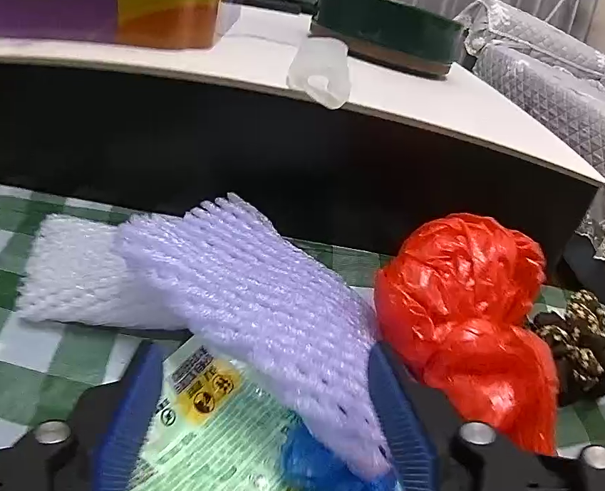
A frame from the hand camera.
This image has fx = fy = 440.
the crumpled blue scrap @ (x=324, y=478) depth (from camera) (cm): 14
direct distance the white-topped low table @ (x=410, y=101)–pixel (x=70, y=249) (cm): 22
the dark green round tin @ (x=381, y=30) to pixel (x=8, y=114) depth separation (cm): 11
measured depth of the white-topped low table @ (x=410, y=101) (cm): 27
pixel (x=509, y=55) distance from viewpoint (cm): 126
